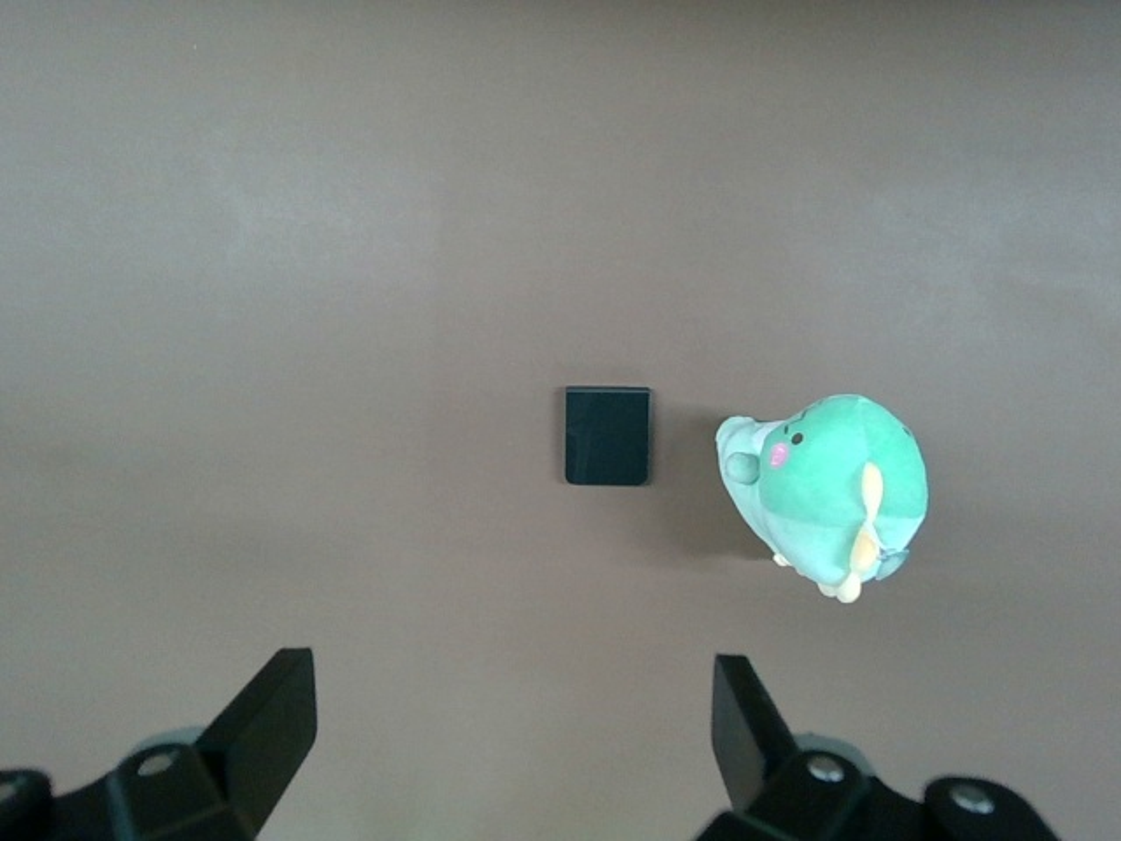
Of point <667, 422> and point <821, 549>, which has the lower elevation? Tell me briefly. The one that's lower is point <667, 422>.
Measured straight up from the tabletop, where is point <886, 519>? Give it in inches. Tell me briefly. Point <886, 519> is 7.3 inches above the tabletop.
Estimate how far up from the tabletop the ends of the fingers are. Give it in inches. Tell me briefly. The tool tip's height over the tabletop is 17.0 inches.
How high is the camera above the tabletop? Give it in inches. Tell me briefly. The camera is 23.0 inches above the tabletop.
